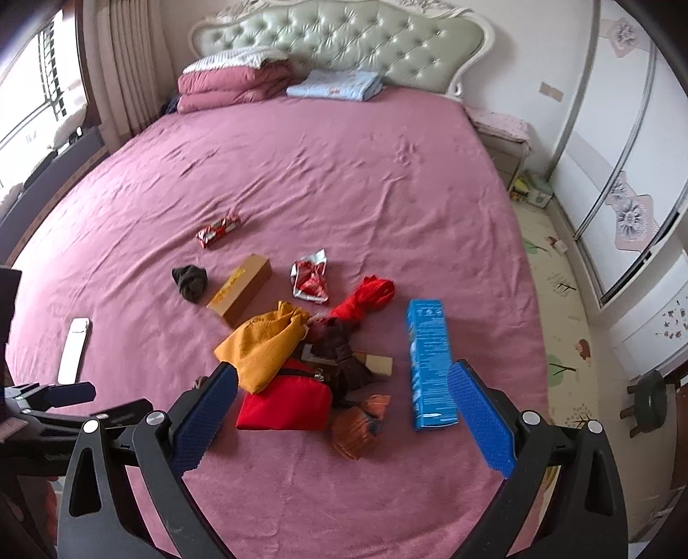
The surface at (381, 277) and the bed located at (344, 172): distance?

339mm.

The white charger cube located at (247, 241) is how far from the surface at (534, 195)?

This image doesn't seem to have a white charger cube in it.

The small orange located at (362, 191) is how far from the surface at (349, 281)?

I can't see the small orange here.

